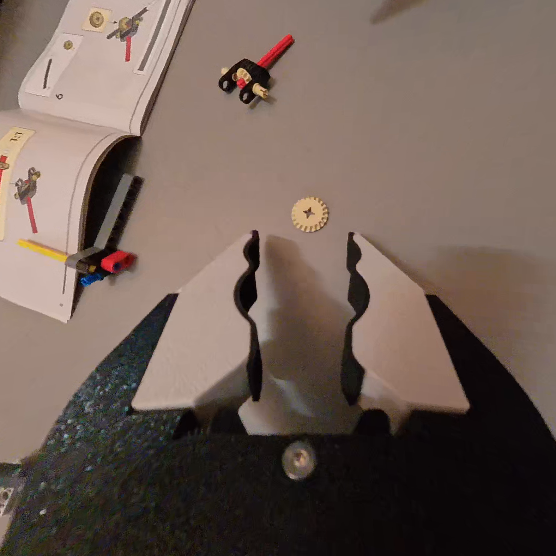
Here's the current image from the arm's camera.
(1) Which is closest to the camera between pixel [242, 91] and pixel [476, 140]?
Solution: pixel [476, 140]
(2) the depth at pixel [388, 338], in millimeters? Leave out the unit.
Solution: 77
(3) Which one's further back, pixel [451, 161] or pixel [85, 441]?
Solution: pixel [451, 161]
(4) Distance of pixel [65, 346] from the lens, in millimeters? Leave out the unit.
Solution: 186
